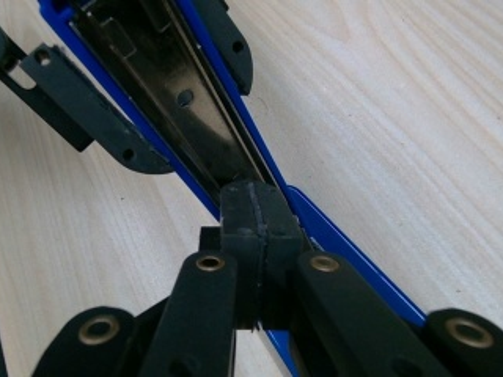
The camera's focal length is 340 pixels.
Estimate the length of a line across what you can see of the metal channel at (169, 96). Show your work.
Physical span ≈ 1.9 cm
Edge pixels: (146, 116), (209, 66)
Span in the image = √((209 - 146)² + (116 - 66)²) = 80 px
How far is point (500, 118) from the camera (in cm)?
15.8
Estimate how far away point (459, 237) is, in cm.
14.5
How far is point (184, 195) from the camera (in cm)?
17.8
